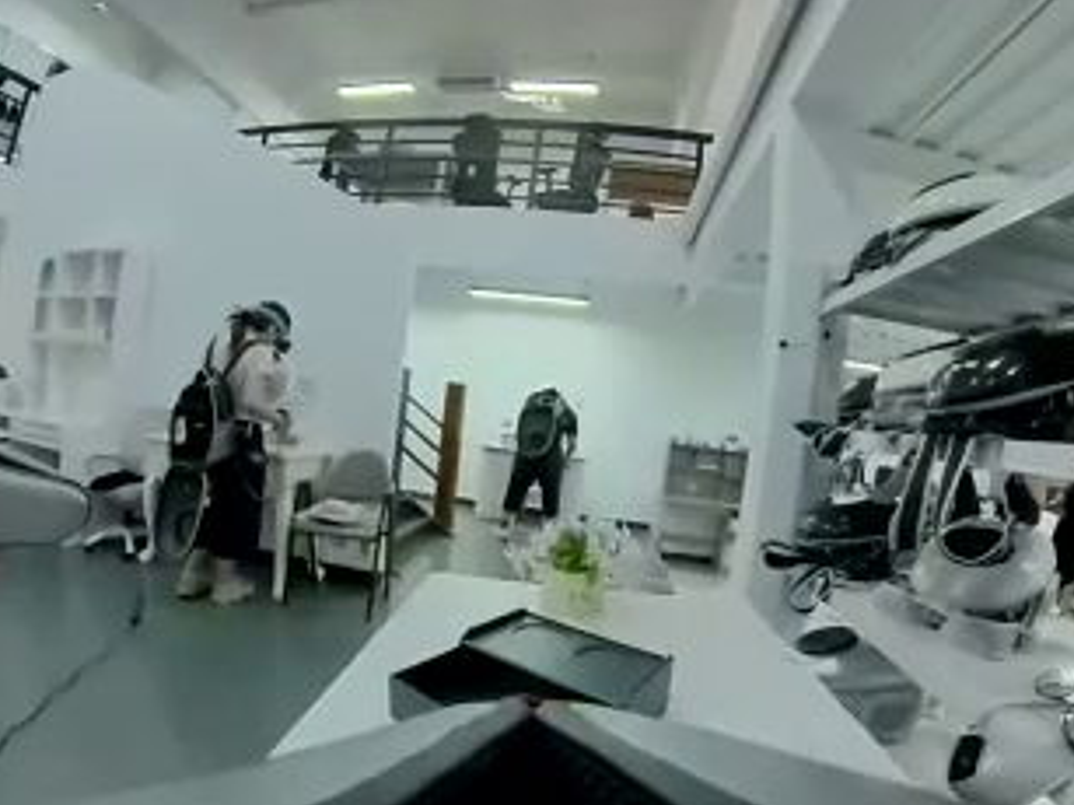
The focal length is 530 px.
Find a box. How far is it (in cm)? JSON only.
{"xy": [537, 670], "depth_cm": 60.7}
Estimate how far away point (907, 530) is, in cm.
92.0
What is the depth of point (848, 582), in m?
1.32
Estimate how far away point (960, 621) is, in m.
0.89
